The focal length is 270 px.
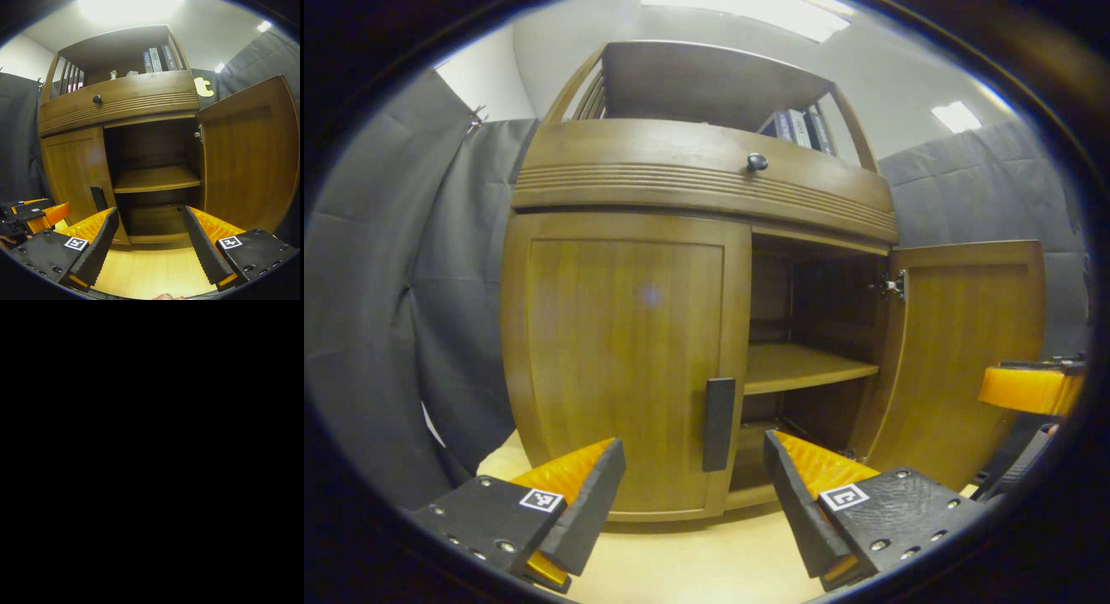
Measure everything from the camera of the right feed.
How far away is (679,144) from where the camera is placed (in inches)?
10.15

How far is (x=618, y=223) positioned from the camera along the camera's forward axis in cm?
24.9

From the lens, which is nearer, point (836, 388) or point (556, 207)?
point (556, 207)

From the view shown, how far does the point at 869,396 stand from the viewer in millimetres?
387

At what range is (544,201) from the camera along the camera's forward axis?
22.6 centimetres

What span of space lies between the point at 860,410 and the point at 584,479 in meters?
0.481

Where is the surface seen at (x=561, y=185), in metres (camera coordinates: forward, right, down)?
(0.229, -0.152, -0.143)

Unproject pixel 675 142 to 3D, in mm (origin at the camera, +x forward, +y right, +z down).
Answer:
(256, -33, -209)

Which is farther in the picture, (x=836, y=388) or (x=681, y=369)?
(x=836, y=388)

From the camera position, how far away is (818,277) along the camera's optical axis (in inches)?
22.60

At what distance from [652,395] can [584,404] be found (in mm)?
79

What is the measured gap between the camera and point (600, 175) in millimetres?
239

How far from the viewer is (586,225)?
240 mm

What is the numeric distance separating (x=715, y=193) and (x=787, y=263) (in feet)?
1.505

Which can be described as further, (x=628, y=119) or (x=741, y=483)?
(x=741, y=483)

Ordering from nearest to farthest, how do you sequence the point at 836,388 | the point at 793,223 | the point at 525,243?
1. the point at 525,243
2. the point at 793,223
3. the point at 836,388

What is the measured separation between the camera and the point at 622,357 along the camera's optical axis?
261mm

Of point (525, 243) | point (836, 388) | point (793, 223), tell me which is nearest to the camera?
point (525, 243)

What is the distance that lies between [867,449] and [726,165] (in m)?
0.569

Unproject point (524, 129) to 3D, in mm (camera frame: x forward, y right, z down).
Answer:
(595, -638, -716)

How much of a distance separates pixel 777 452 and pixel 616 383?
0.196 meters

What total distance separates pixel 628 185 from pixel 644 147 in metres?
0.059

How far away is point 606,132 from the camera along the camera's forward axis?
0.236m
